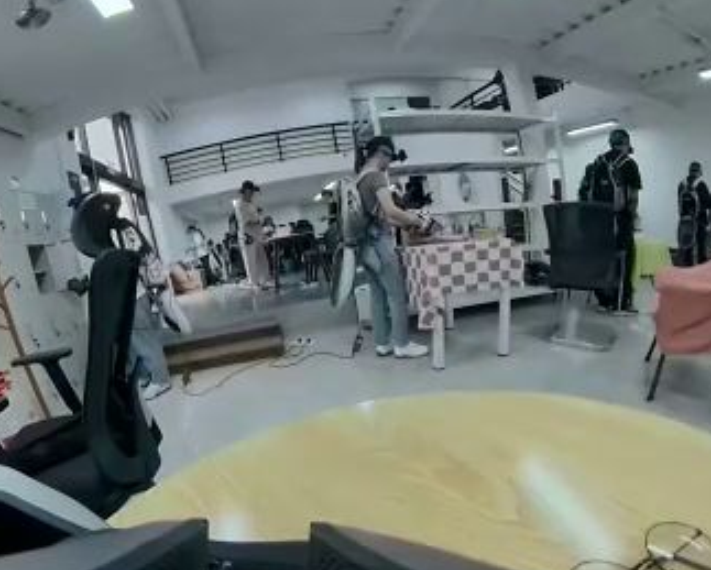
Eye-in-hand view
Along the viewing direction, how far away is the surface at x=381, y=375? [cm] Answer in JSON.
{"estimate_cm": 218.4}
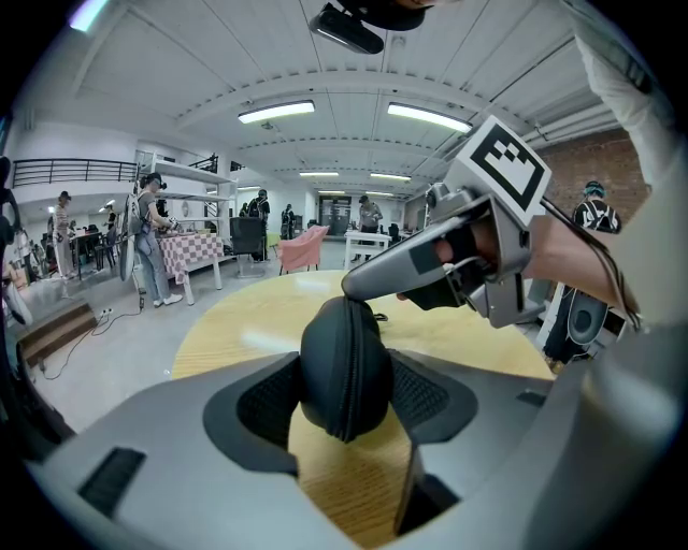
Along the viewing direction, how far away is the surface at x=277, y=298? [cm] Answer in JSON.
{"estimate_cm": 31.9}
